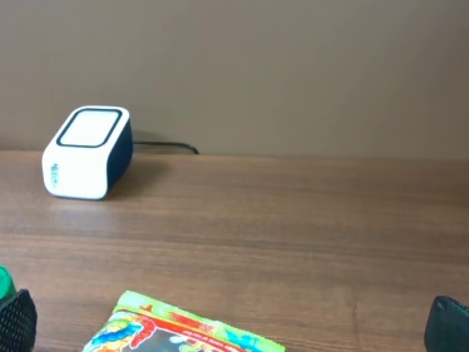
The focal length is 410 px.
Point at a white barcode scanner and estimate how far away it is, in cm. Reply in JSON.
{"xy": [90, 147], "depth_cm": 51.2}
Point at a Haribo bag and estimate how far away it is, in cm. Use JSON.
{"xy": [161, 350], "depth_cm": 26.4}
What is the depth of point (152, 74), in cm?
59.8
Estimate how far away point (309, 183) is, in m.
0.55
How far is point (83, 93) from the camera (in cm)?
62.5
